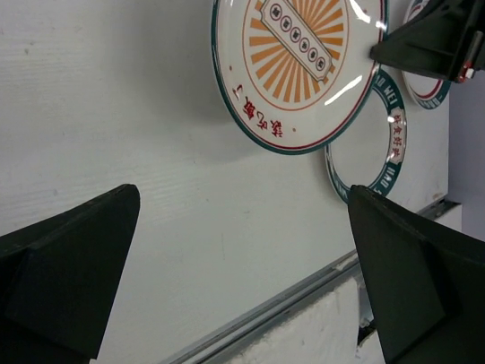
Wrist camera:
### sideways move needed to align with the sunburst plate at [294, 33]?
Right by 1.4in.

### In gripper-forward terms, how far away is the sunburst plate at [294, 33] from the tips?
6.5in.

